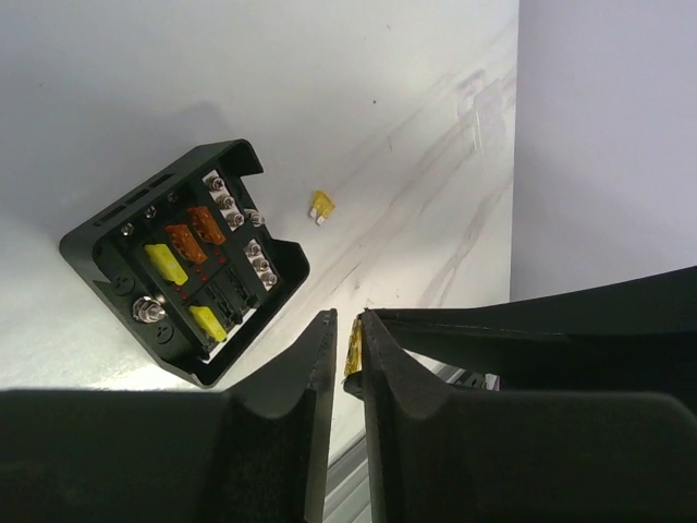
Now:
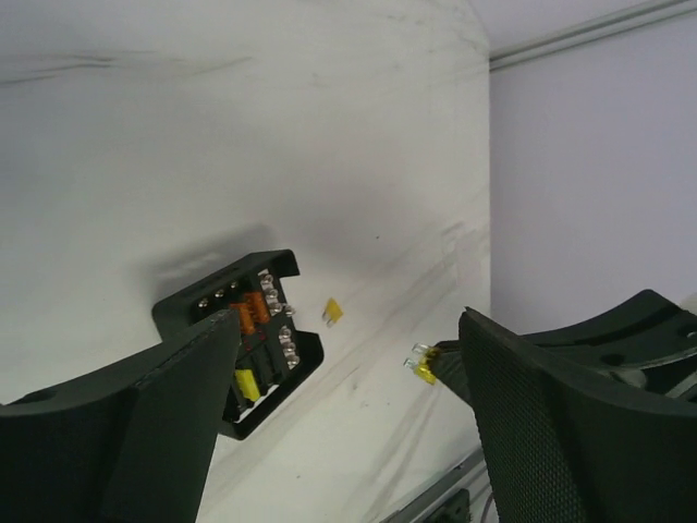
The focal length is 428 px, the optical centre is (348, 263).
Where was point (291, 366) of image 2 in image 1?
[267, 287]
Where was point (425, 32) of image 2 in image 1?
out of view
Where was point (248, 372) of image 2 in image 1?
[206, 309]
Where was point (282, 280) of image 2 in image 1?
[244, 179]
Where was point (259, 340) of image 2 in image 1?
[219, 264]
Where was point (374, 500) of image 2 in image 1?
hidden
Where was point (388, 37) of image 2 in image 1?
out of view
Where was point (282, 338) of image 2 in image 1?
[251, 255]
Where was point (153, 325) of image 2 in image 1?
[68, 264]
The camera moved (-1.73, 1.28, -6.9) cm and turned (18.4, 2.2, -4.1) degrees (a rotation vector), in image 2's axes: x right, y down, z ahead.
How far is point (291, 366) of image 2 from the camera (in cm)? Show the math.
Same point in image 1: (267, 287)
Lens distortion: small
Corrected for the turn = (267, 287) rotated by (-18.4, -2.2, 4.1) degrees = (236, 426)
Shift in y = 426 − 366 = 60 px
Pixels from centre = 426 − 263 = 163 px
Depth = (focal length × move down − pixels from centre × move ahead) ÷ shift = (428 × 1.28 − 163 × (-6.9)) ÷ 60 = (547.84 − (-1124.7)) ÷ 60 = 1672.54 ÷ 60 = 27.9 cm
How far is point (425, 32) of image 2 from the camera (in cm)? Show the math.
Same point in image 1: out of view, so can't triangulate
Estimated depth ≈ 54.6 cm
